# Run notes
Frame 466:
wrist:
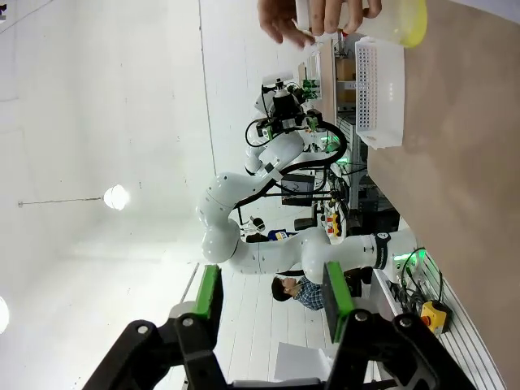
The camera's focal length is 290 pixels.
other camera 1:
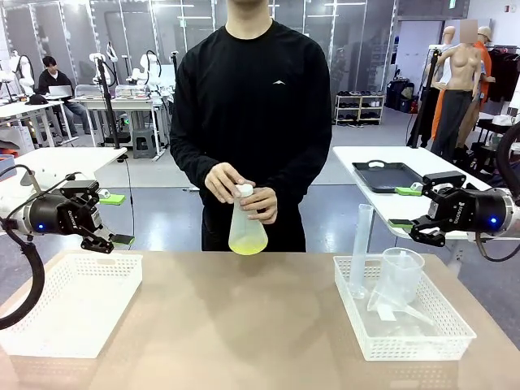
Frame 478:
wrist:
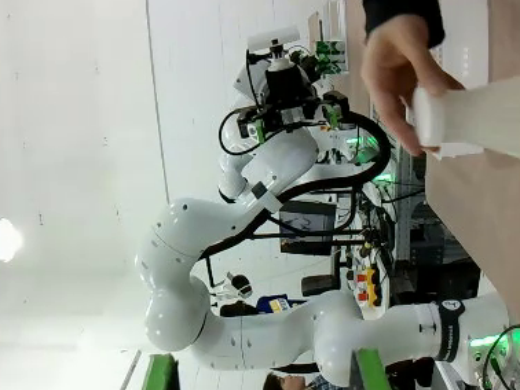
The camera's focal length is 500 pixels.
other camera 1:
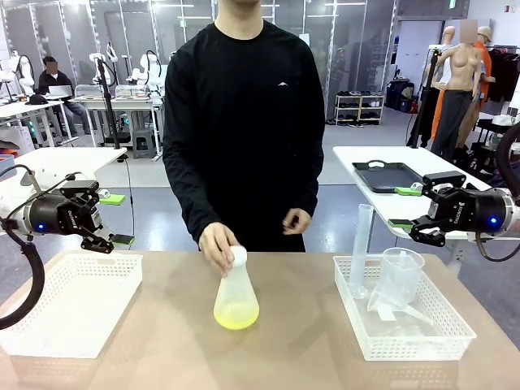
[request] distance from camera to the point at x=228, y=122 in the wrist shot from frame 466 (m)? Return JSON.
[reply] {"answer_m": 4.32}
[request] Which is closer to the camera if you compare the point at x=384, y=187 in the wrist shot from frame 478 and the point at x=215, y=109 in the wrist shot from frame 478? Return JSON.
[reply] {"answer": "point at x=384, y=187 in the wrist shot from frame 478"}
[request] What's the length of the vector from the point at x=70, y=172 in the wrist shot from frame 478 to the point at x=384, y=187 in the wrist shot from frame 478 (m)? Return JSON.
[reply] {"answer_m": 3.31}
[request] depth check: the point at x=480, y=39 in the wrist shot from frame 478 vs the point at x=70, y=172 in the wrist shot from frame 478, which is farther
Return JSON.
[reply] {"answer": "point at x=70, y=172 in the wrist shot from frame 478"}
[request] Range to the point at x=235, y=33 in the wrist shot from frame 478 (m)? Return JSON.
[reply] {"answer_m": 4.22}
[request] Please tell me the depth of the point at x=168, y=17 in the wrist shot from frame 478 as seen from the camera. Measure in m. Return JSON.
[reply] {"answer_m": 4.10}
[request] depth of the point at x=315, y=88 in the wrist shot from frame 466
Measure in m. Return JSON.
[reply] {"answer_m": 2.12}
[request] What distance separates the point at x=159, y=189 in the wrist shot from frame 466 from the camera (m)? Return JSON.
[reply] {"answer_m": 4.62}
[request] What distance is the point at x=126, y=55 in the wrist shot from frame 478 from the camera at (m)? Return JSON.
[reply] {"answer_m": 4.16}
